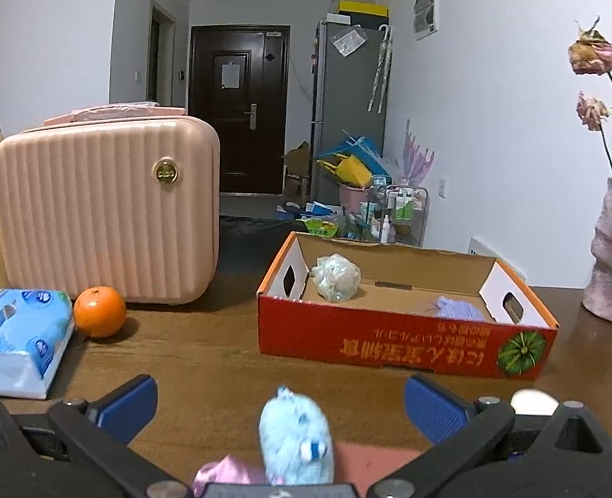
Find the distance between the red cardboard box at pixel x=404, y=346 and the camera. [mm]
Roughly 381 mm.
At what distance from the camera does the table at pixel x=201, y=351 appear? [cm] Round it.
Looks like 40 cm.
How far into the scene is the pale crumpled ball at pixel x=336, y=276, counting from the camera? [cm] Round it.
It's about 53 cm away.
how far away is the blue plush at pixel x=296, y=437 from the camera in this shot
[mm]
197 mm, roughly.
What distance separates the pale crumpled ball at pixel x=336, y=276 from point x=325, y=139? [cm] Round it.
It's about 261 cm.
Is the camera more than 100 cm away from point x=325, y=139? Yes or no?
yes
